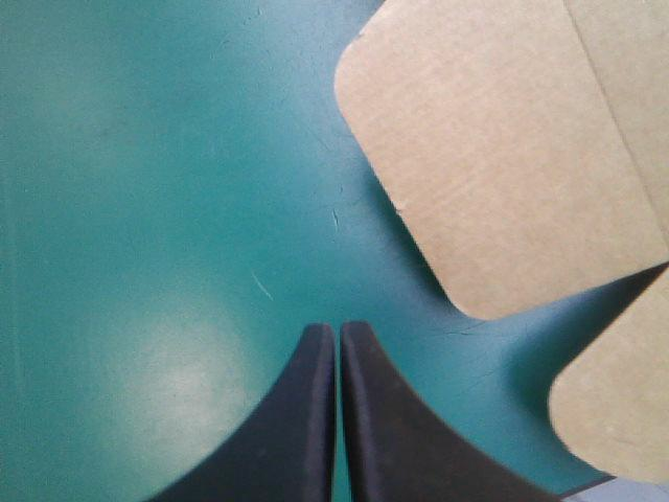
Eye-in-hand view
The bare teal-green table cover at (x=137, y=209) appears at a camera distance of 29.0 cm.
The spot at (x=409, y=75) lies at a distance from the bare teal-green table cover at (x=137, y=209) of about 17.0 cm.
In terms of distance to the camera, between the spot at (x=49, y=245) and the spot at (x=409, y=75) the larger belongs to the spot at (x=49, y=245).
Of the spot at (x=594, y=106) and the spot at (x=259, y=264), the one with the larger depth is the spot at (x=259, y=264).
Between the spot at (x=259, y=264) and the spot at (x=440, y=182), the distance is 11.4 cm.
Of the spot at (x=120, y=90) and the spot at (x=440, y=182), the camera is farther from the spot at (x=120, y=90).
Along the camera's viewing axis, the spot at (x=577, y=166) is 20.7 cm out.
